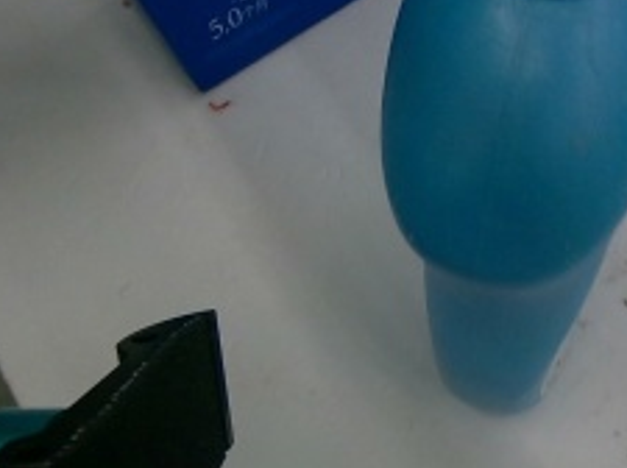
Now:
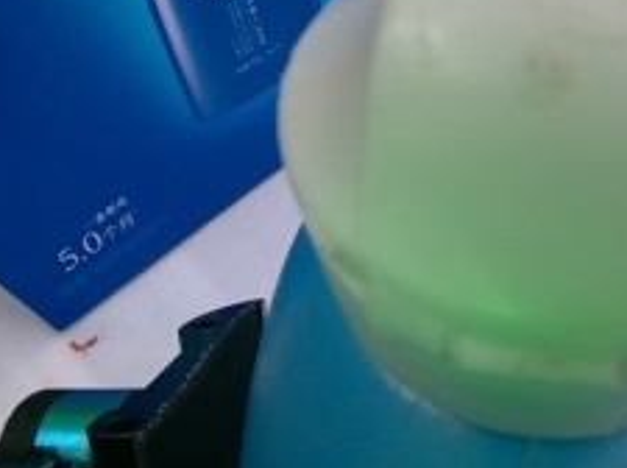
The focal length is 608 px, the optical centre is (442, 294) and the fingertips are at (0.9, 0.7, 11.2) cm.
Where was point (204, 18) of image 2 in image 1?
out of view
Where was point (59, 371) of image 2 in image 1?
[199, 126]
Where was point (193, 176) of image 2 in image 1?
out of view
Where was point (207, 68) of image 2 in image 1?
out of view
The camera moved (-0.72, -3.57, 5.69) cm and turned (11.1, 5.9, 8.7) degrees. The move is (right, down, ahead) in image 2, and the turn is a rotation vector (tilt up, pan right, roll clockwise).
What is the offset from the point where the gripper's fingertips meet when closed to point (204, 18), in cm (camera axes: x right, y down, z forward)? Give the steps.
Match in image 1: out of view, so can't triangulate
Depth by eye ≈ 21.3 cm
Right of the camera = (x − centre x) × depth / focal length = (204 − 442) × 21.3 / 608 = -8.3 cm
Down from the camera = (y − centre y) × depth / focal length = (18 − 294) × 21.3 / 608 = -9.7 cm
From the fingertips = (right, down, depth) − fingertips = (-8.3, -9.7, 21.3) − (0.9, 0.7, 11.2) = (-9.2, -10.4, 10.1) cm
Would the fingertips close on that exact spot? no
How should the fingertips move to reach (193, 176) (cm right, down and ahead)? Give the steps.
Match in image 1: out of view, so can't triangulate
Depth by eye ≈ 25.0 cm
Right of the camera = (x − centre x) × depth / focal length = (193 − 442) × 25.0 / 608 = -10.2 cm
Down from the camera = (y − centre y) × depth / focal length = (176 − 294) × 25.0 / 608 = -4.9 cm
From the fingertips = (right, down, depth) − fingertips = (-10.2, -4.9, 25.0) − (0.9, 0.7, 11.2) = (-11.1, -5.6, 13.8) cm
Would the fingertips close on that exact spot? no
